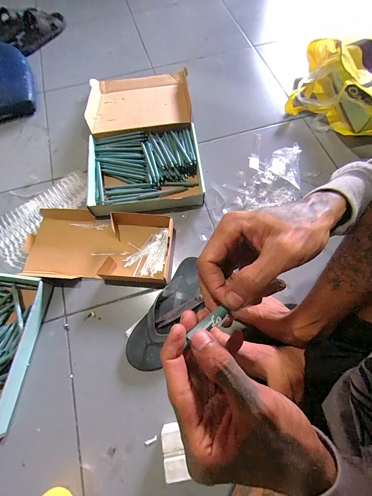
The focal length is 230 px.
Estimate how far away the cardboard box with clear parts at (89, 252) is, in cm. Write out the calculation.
Endpoints: (25, 243), (173, 253)
Physical size ≈ 37.2 cm
Size in the image = √((173 - 25)² + (253 - 243)²) = 148 px
Distance = focal length · physical size / size in the image = 230 · 37.2 / 148 = 57.8 cm
